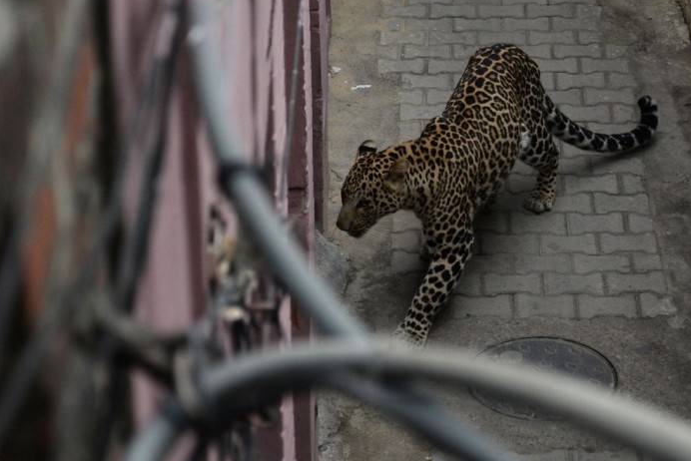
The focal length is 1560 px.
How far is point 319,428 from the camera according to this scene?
24.8ft

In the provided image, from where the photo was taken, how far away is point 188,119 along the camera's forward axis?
8.54ft

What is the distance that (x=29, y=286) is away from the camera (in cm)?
157

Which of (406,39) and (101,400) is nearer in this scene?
(101,400)

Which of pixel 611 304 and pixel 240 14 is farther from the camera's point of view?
pixel 611 304

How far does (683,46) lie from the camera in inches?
421

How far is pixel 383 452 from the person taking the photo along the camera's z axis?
742 centimetres

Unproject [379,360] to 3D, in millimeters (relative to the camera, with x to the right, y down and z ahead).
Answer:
(36, 136, 1628)

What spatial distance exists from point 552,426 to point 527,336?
0.75m

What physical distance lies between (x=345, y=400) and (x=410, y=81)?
3.15m

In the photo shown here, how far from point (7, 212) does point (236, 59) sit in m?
1.93

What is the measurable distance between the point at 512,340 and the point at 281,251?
645 cm

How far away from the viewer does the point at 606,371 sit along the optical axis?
25.8 feet

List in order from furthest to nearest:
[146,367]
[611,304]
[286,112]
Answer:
[611,304], [286,112], [146,367]

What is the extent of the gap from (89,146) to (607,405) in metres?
0.77

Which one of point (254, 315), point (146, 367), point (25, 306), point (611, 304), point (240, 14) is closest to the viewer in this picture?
point (25, 306)

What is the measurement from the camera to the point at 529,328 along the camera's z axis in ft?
26.9

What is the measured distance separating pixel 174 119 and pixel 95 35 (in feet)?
1.64

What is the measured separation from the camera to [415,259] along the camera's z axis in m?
8.81

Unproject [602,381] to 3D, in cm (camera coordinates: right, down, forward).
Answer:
(129, 76, 780)

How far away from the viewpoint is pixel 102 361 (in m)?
1.85

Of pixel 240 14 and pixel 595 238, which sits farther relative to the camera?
pixel 595 238

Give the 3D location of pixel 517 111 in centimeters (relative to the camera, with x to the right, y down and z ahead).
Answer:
(99, -69, 891)
